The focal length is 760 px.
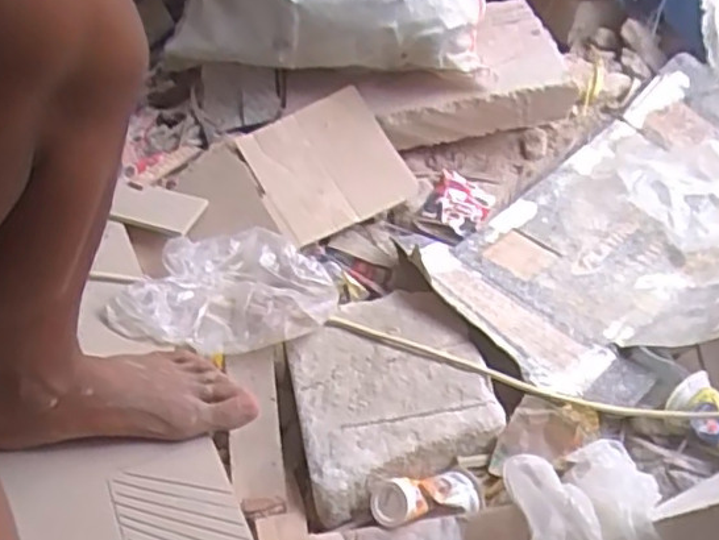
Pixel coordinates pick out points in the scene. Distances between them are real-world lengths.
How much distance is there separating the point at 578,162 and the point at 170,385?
68.9 cm

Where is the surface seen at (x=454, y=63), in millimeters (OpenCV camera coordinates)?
(126, -272, 1017)

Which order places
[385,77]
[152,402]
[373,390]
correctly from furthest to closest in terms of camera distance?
1. [385,77]
2. [373,390]
3. [152,402]

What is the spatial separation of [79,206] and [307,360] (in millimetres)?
386

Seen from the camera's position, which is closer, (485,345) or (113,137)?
(113,137)

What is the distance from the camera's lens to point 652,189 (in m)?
1.06

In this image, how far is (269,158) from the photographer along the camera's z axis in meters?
1.03

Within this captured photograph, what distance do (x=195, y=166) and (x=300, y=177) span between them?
5.90 inches

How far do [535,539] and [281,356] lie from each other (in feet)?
1.10

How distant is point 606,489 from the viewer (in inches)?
24.76

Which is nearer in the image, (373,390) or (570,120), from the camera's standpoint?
(373,390)

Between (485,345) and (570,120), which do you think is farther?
(570,120)

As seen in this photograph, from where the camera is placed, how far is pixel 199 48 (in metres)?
1.11

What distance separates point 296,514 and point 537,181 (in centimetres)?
61.3

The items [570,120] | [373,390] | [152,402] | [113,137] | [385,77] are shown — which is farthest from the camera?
[570,120]

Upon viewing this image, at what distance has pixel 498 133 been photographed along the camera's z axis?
3.617ft

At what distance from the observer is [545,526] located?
0.64 m

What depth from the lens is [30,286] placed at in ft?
1.66

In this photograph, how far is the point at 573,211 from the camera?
105.4cm

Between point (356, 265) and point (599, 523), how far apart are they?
0.46 metres

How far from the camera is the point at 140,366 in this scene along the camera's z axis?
730mm

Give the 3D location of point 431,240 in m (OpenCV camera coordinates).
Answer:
(0.094, -0.039, 1.003)

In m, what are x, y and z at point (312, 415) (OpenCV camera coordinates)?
(-0.047, 0.145, 0.761)
